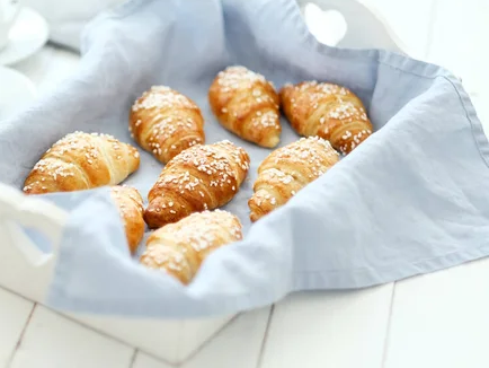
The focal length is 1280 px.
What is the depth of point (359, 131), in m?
1.105
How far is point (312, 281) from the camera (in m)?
0.959
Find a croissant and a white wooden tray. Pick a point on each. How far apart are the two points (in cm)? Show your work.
Croissant: at (82, 164), depth ≈ 104.4 cm
White wooden tray: at (30, 269), depth ≈ 93.7 cm
Offset in the image plane ≈ 8.2 cm
Depth offset = 104.4 − 93.7 = 10.7 cm
Total distance = √(offset in the image plane² + depth offset²) = √(8.2² + 10.7²) = 13.5 cm
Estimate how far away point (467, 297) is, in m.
0.973
